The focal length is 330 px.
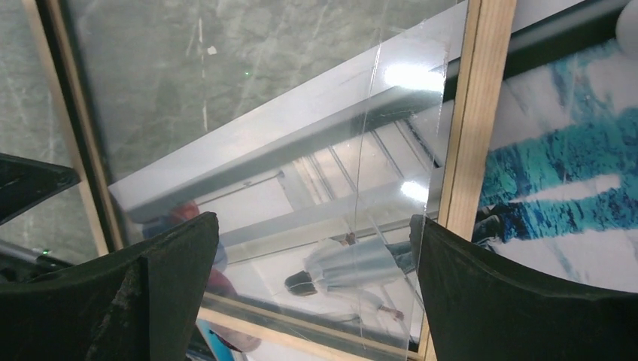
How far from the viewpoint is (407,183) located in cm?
21.9

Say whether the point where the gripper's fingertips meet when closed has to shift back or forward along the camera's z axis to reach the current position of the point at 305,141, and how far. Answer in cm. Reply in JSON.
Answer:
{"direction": "forward", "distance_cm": 8.2}

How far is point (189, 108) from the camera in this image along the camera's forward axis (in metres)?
0.257

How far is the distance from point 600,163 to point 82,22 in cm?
37.7

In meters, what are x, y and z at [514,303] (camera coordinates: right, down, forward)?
(0.039, 0.025, 0.066)

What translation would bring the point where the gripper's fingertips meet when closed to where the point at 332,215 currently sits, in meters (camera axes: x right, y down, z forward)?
(0.012, 0.009, 0.096)

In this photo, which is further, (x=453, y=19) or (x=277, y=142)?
(x=277, y=142)

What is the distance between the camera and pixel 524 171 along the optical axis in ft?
0.641

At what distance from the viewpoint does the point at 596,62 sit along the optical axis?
0.552 feet

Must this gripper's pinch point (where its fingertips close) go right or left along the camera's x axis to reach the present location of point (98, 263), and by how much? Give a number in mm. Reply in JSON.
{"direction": "left", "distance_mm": 55}

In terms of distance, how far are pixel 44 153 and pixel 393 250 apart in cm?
35.8

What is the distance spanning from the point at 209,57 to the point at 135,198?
0.159 meters

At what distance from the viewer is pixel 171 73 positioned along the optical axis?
25.1 centimetres

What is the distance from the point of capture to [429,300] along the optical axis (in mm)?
119

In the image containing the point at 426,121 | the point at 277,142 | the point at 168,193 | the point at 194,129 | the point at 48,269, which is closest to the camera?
the point at 426,121

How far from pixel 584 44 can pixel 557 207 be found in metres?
0.092

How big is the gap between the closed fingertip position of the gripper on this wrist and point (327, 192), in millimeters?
91

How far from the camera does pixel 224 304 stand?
319 millimetres

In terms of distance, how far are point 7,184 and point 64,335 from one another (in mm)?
277

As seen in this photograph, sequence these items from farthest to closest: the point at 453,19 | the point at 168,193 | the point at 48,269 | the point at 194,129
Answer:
the point at 48,269, the point at 168,193, the point at 194,129, the point at 453,19

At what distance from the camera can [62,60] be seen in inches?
10.67

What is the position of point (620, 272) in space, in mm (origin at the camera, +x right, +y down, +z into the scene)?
(181, 57, 198)

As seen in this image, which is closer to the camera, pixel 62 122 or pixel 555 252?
pixel 555 252

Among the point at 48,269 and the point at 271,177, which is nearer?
the point at 271,177

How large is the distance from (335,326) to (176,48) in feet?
0.849

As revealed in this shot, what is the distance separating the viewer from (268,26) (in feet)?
0.707

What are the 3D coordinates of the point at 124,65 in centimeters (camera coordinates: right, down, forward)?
(-16.2, -9.2, 26.1)
